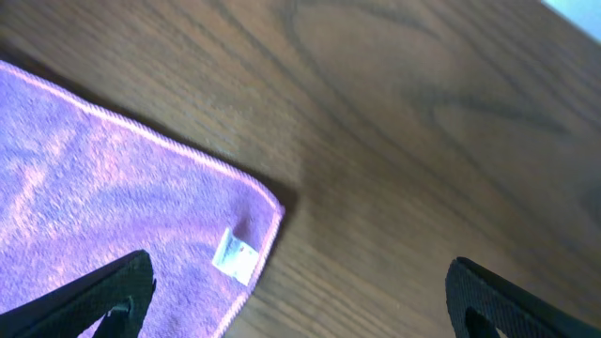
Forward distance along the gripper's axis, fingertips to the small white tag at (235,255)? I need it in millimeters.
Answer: 74 millimeters more.
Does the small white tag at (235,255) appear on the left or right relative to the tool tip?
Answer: Pretty sure it's left.
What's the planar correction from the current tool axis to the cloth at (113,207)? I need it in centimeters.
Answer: To line the gripper up with the cloth at (113,207) in its own frame, it should move 11.0 centimeters to the left and 2.5 centimeters down.
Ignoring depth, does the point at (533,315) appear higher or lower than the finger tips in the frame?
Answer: The point at (533,315) is lower in the frame.
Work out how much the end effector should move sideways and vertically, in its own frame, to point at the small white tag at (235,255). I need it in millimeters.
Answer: The alignment correction needed for the small white tag at (235,255) in the gripper frame is 39 millimeters to the left and 55 millimeters down.
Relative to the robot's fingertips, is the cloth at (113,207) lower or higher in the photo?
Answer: The cloth at (113,207) is higher in the photo.
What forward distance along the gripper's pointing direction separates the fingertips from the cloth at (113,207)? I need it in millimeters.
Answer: The cloth at (113,207) is 82 millimeters ahead.
